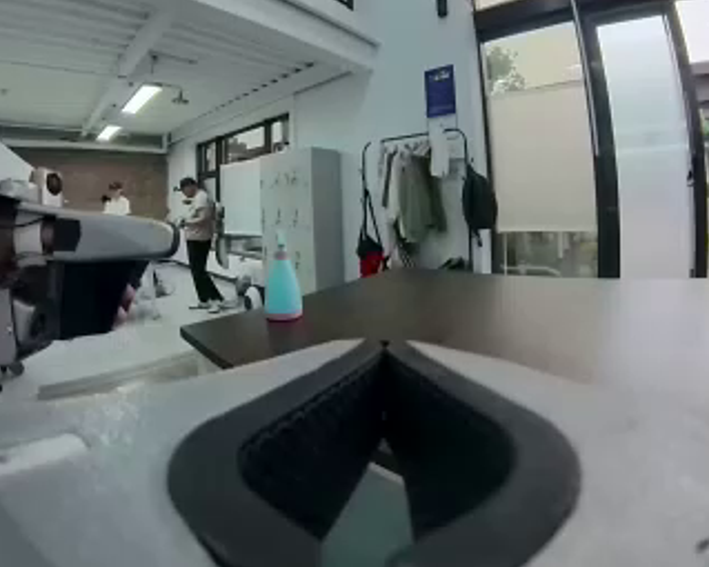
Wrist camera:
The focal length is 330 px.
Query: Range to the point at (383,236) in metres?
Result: 2.97m.
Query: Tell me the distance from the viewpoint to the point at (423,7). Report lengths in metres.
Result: 2.28m.
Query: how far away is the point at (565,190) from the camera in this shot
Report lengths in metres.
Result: 2.28m.
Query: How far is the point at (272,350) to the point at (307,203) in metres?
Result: 2.72m.
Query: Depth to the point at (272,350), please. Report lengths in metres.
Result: 0.60m.
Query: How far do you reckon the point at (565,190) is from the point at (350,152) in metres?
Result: 2.05m.
